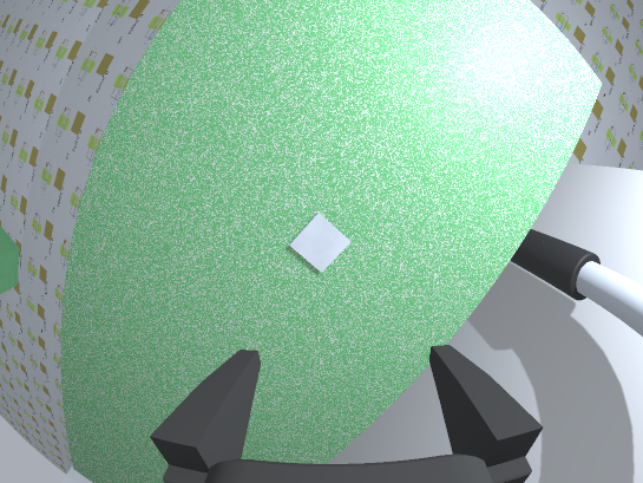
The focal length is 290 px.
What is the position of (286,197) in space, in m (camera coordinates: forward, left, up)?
(0.359, 0.044, 0.054)

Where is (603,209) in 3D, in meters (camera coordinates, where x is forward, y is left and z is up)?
(0.452, -0.643, 0.086)

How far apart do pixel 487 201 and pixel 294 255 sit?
0.891 ft

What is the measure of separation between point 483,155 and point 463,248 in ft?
0.430

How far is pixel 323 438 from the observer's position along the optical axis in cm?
46.0

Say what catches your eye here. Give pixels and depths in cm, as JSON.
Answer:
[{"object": "tile", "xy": [320, 242], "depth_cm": 36.7}]

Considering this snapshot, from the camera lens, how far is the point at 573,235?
51.7 cm

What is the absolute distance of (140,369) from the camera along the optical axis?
0.430m

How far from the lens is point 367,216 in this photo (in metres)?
0.363

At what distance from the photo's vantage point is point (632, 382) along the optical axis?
234 millimetres

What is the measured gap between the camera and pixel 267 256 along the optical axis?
377 millimetres

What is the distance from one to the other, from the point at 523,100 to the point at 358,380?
49.3cm

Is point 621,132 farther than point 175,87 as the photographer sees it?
Yes

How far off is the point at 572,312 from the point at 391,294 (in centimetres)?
42.2

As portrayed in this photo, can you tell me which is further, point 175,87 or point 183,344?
point 183,344

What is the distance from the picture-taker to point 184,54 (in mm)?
312

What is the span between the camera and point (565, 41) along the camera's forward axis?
284mm
